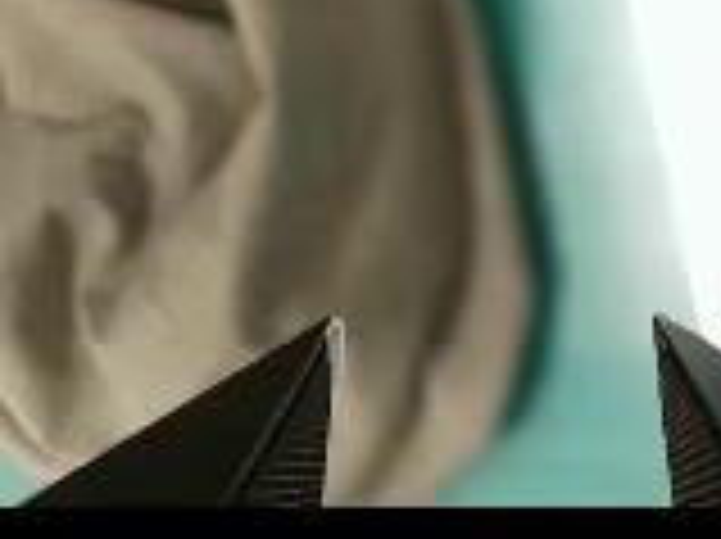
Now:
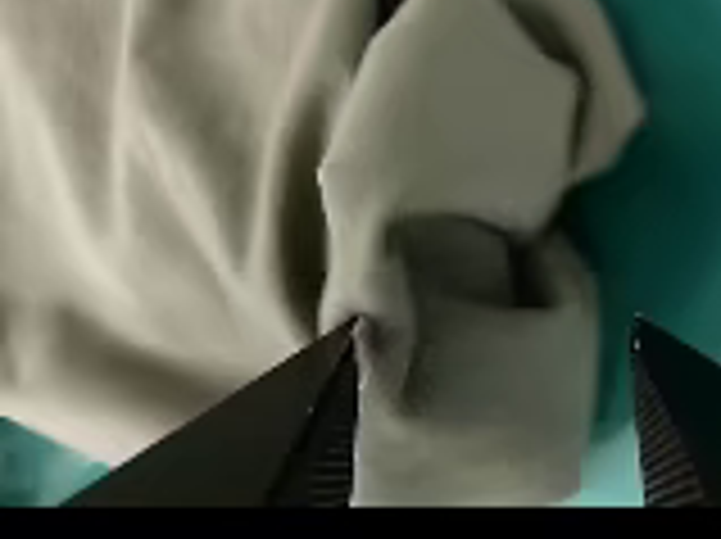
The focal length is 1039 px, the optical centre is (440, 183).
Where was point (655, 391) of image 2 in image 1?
on the gripper
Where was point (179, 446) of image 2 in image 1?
on the gripper
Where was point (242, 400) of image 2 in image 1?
on the gripper
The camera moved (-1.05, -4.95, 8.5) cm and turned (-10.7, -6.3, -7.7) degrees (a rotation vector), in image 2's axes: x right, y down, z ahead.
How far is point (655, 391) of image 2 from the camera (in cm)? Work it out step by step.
In image 1: it moves with the camera, so can't triangulate
Estimated depth ≈ 14.3 cm
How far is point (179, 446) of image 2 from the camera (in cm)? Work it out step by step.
In image 1: it moves with the camera, so can't triangulate
Estimated depth ≈ 12.0 cm
